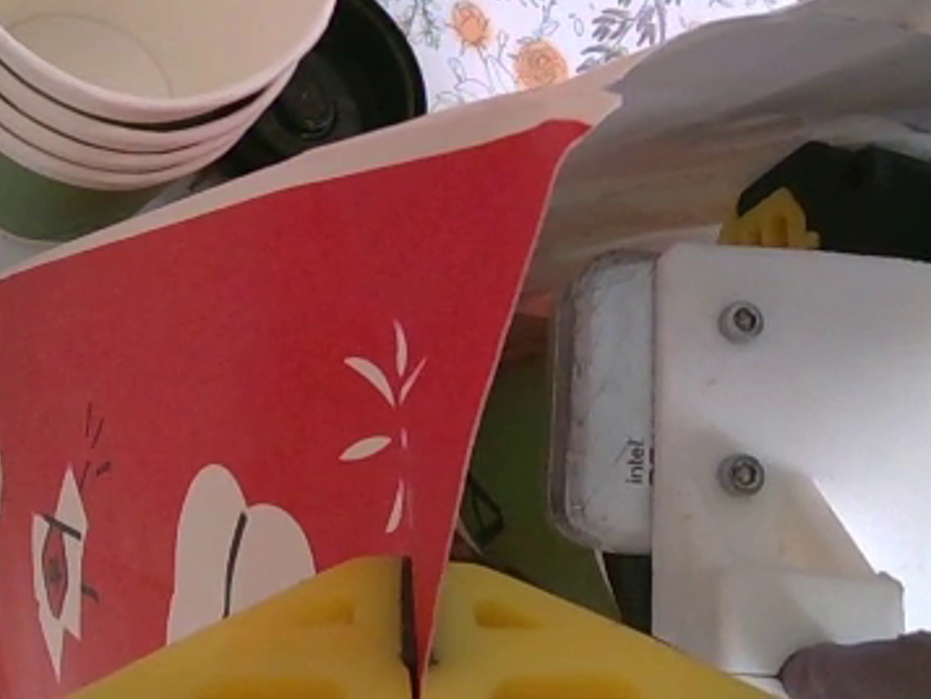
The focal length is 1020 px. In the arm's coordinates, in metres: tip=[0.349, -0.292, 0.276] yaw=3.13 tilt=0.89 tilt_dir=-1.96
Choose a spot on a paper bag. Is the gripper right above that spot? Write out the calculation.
Paper bag: pixel (243, 371)
Going straight down, the gripper lands at: (64, 617)
Error right in the image ≈ -0.008 m (measured in the arm's xy plane; from this camera angle, the point appears right of the landing spot)
Error up in the image ≈ 0.028 m
Image right, in the arm's axes = (cos(yaw), sin(yaw)) = (cos(3.13), sin(3.13)) = (-1.000, 0.012)
Image up, in the arm's axes = (-sin(yaw), cos(yaw)) = (-0.012, -1.000)
Move = error right * image right + error up * image up = -0.008 * (-1.000, 0.012) + 0.028 * (-0.012, -1.000) = (0.008, -0.028) m
New position = tip + move = (0.349, -0.292) + (0.008, -0.028) = (0.357, -0.320) m
Distance to move = sqrt(0.008^2 + (-0.028)^2) = 0.029 m
Lined up (within 0.02 m)? 0.029 >= 0.02, so no
